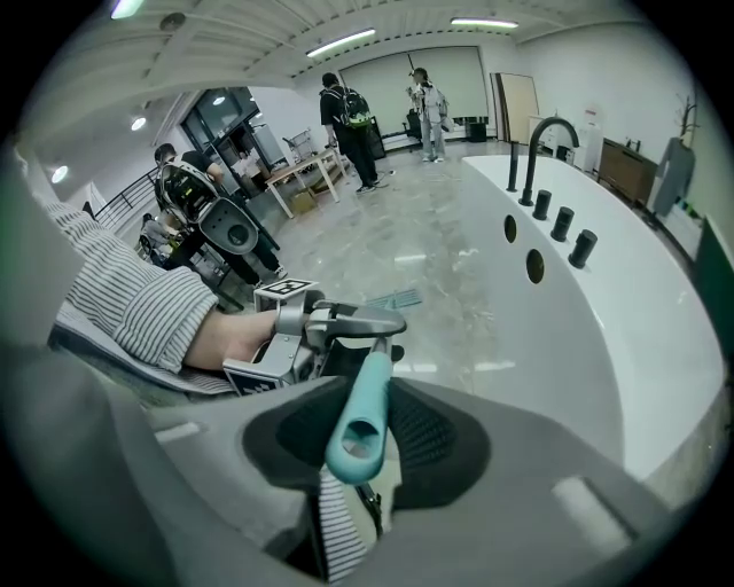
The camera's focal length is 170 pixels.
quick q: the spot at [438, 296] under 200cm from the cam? Yes.
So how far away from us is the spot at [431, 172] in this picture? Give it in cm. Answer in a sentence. Seen from the camera, the spot at [431, 172] lies at a depth of 221cm.
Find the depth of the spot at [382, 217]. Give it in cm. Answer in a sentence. The distance from the camera to the spot at [382, 217] is 173cm.
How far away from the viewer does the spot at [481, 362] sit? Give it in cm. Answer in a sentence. Seen from the camera, the spot at [481, 362] lies at a depth of 69cm.
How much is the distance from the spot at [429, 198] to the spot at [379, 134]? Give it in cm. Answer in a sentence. The 3D distance between the spot at [429, 198] and the spot at [379, 134] comes to 341cm.
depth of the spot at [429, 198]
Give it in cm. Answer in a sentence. The spot at [429, 198] lies at roughly 171cm from the camera.
